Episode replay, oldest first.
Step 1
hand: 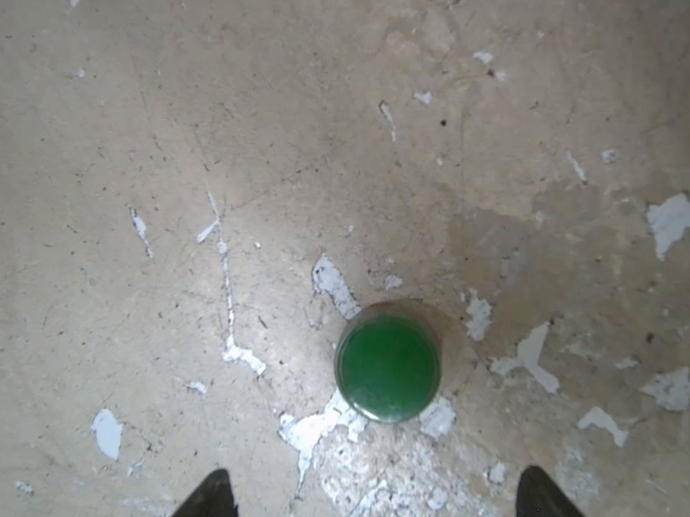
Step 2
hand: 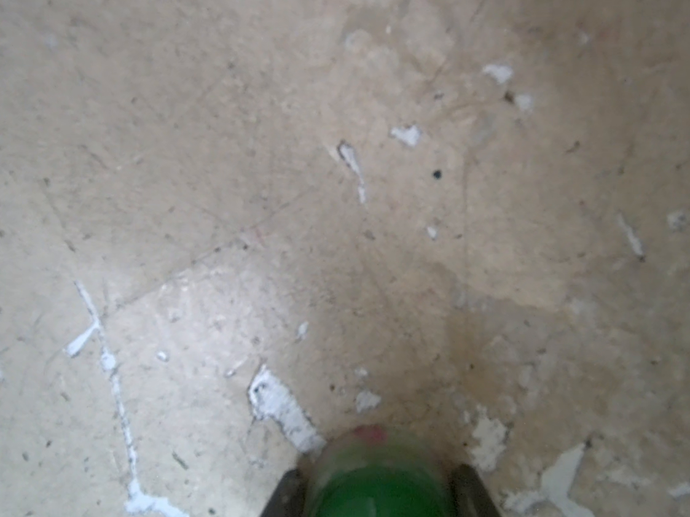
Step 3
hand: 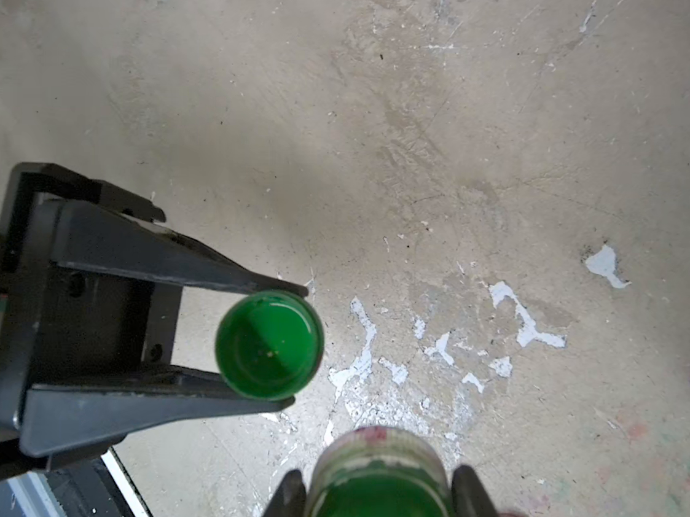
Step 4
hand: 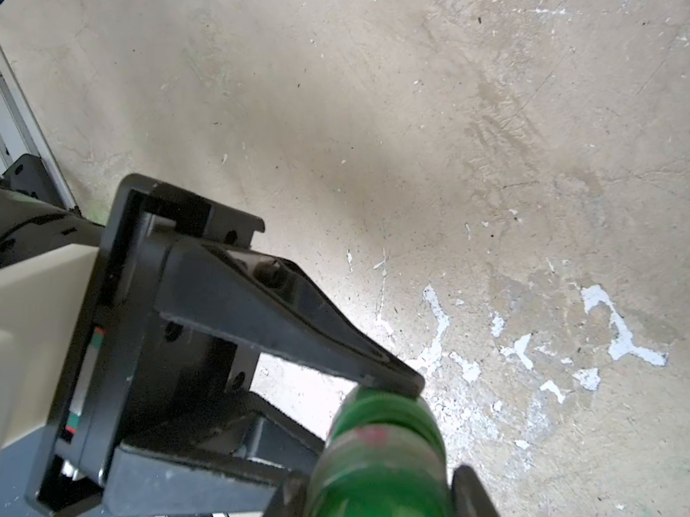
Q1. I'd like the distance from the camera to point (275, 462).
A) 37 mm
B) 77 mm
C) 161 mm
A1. C

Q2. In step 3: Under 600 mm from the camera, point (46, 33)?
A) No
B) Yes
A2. B

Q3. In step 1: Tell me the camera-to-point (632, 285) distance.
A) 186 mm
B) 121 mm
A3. B

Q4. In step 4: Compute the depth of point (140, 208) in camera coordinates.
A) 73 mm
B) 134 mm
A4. B

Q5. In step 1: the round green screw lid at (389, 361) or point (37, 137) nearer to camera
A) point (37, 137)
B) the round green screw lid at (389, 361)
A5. B

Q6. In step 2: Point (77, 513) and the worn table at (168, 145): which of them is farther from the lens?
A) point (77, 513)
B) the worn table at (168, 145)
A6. A

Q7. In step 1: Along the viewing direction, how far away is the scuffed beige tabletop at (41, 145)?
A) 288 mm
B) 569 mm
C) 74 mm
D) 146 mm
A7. D

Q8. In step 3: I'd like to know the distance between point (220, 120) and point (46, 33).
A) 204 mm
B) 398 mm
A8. A

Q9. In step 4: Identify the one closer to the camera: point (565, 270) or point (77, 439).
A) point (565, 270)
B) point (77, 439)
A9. B

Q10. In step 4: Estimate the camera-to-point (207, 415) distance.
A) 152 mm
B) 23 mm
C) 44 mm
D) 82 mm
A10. A

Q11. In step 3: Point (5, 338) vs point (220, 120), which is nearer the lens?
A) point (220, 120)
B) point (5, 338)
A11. B

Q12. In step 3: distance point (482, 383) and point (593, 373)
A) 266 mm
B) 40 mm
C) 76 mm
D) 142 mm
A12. C

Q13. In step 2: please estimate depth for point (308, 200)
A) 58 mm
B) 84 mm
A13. B

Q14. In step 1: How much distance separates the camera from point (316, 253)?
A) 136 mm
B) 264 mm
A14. A

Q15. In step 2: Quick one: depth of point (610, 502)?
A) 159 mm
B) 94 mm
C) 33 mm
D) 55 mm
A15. B

